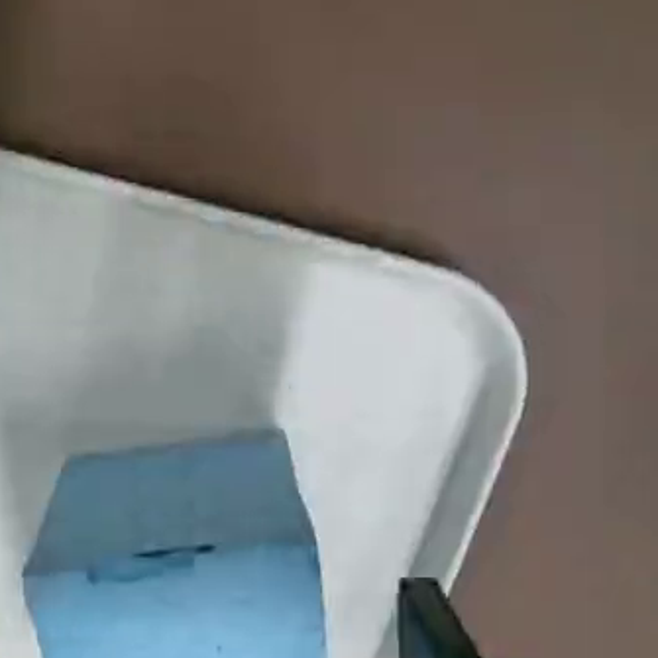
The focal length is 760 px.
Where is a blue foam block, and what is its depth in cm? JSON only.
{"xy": [171, 572], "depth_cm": 15.4}
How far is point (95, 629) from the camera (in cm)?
15.6
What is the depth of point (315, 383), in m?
0.204
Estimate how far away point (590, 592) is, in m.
0.227
